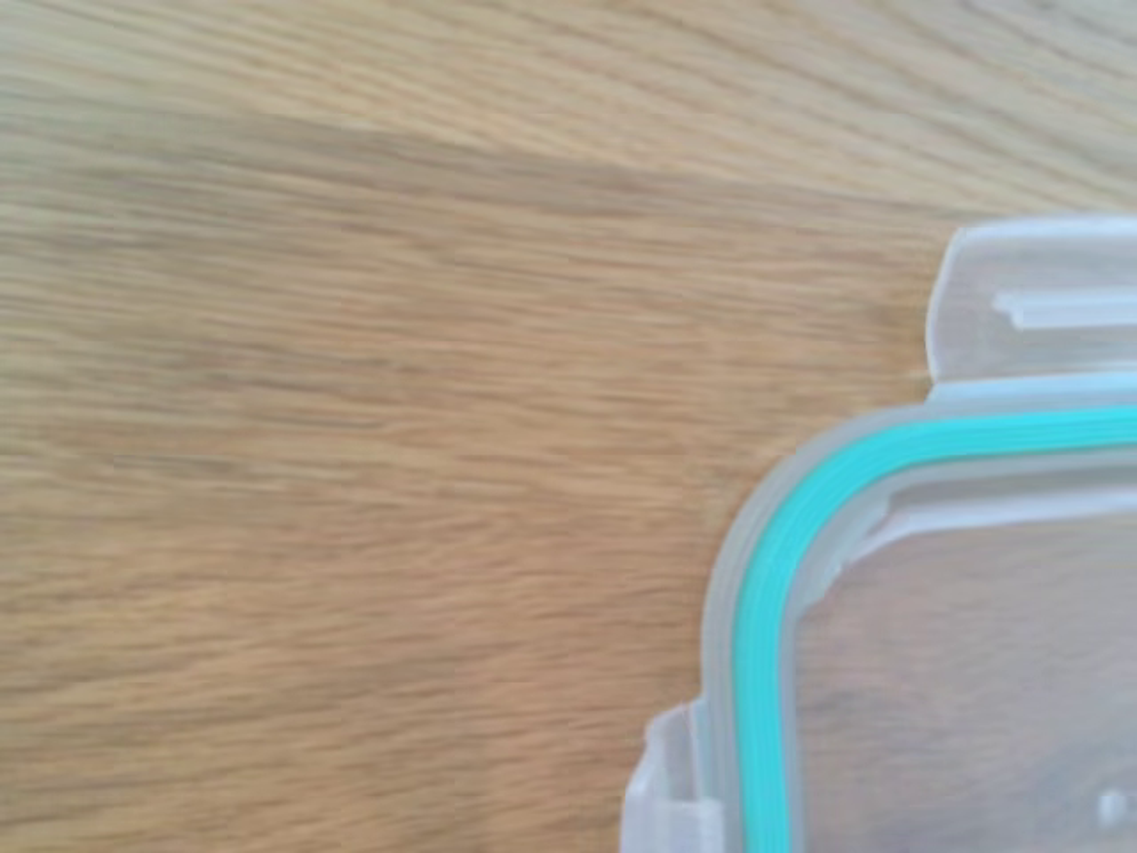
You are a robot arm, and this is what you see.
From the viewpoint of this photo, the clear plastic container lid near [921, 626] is 7 in away.
